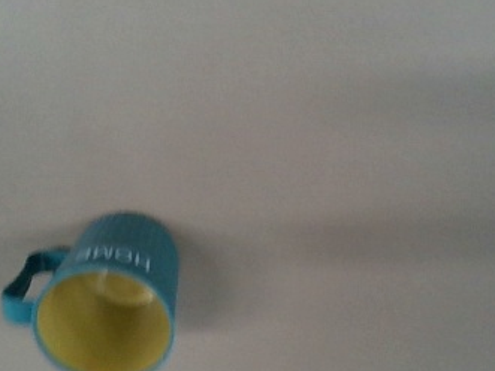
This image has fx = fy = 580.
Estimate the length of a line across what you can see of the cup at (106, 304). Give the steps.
Actual span ≈ 9.8 cm
Edge pixels: (36, 341), (176, 268)
Span in the image = √((176 - 36)² + (341 - 268)²) = 158 px
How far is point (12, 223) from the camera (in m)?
0.41
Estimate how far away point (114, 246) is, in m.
0.35
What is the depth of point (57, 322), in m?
0.37
